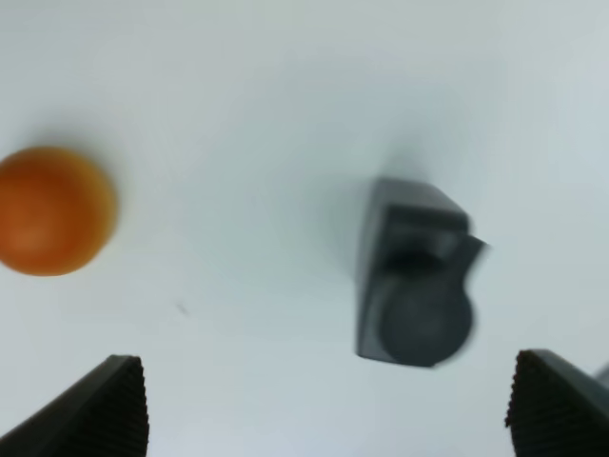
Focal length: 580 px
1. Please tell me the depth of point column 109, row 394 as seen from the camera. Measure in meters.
I'd estimate 0.104m.
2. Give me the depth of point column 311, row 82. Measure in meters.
Depth: 0.299m.
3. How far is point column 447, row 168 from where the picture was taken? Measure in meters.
I'd estimate 0.308m.
